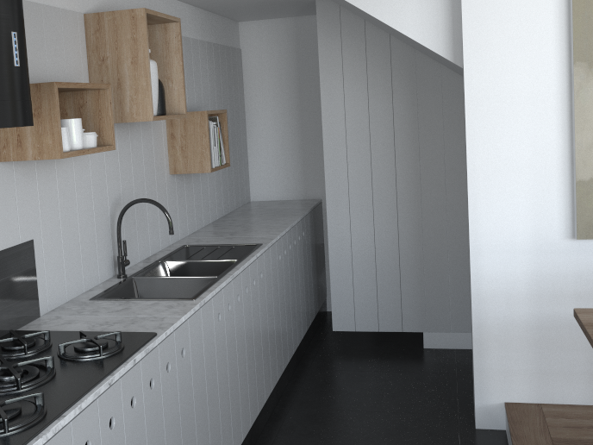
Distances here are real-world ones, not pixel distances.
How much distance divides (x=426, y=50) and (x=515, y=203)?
101cm

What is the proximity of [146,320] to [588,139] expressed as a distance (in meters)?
2.10

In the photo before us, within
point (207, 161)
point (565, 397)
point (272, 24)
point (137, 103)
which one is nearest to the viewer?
point (137, 103)

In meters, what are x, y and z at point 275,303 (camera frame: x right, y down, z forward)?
(-0.12, 0.45, 4.23)

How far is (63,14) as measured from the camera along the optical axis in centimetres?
305

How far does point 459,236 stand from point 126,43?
8.50ft

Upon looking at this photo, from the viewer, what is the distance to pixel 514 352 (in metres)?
3.75

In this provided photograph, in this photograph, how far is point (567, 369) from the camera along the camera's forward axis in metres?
3.71

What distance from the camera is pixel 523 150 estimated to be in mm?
3586

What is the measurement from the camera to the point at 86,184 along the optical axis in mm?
3238

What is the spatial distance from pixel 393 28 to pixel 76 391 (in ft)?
8.29

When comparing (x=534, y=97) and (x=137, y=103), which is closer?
(x=137, y=103)

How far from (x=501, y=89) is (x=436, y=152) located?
1301 mm

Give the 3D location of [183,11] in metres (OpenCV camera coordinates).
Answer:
(-0.69, -1.28, 4.54)

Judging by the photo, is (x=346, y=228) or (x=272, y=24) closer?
(x=346, y=228)

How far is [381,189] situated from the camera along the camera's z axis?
4946 mm

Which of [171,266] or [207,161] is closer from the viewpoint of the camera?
[171,266]

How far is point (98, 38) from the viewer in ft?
10.6

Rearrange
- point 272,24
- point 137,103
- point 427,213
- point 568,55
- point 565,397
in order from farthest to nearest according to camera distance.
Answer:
1. point 272,24
2. point 427,213
3. point 565,397
4. point 568,55
5. point 137,103

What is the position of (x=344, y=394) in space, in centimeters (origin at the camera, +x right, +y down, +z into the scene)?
(27, 96, 434)

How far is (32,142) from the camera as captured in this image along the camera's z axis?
100.0 inches

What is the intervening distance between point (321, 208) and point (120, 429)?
12.4ft

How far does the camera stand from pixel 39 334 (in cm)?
248
